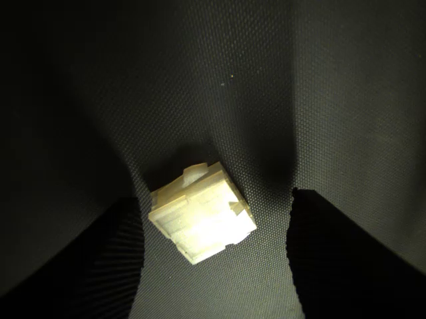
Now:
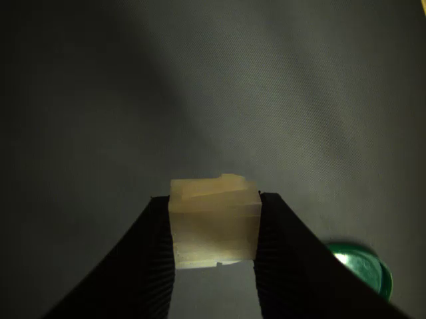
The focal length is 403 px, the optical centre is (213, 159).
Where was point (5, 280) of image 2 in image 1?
out of view
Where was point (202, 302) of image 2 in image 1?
out of view
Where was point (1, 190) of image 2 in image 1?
out of view
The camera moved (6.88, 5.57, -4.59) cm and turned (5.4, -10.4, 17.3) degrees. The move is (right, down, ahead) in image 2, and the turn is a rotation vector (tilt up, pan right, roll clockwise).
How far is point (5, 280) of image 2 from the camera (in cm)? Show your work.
Match in image 1: out of view, so can't triangulate
Estimated depth ≈ 22.6 cm
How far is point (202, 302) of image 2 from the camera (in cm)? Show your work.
Match in image 1: out of view, so can't triangulate
Estimated depth ≈ 24.2 cm
